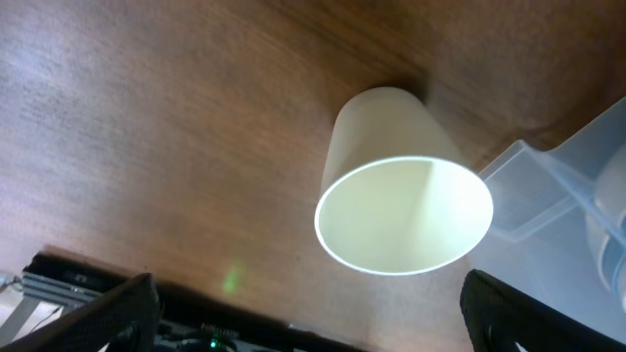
Taking depth into account, the point at (146, 135) and the point at (233, 70) are 0.08 metres apart.
In this image, the depth of the point at (74, 115) is roughly 0.21 metres.
How much farther the point at (278, 330) is than the point at (289, 45) from the camera: 0.23 metres.
Comparing the point at (166, 230) and the point at (233, 70), the smaller distance from the camera belongs to the point at (233, 70).
Checking the point at (146, 135) against the point at (41, 192), the one with less depth is the point at (146, 135).
A straight line from the point at (41, 192) to the point at (278, 330) would be 0.29 metres long.
